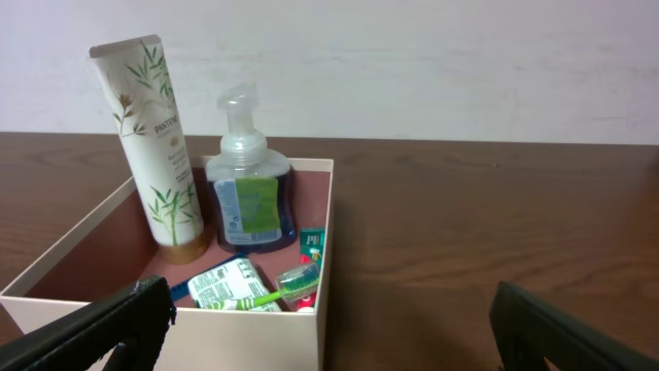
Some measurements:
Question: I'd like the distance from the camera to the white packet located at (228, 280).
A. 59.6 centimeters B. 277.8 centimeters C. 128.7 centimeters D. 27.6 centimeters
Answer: D

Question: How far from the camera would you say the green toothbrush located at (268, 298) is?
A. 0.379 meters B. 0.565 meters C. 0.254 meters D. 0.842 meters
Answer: C

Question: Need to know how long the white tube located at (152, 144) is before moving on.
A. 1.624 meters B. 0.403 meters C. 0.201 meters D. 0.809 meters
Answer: C

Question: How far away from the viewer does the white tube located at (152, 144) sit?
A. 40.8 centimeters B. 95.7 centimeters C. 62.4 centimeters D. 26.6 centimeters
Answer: D

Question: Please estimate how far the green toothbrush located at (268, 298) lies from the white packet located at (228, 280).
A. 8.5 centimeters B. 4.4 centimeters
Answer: B

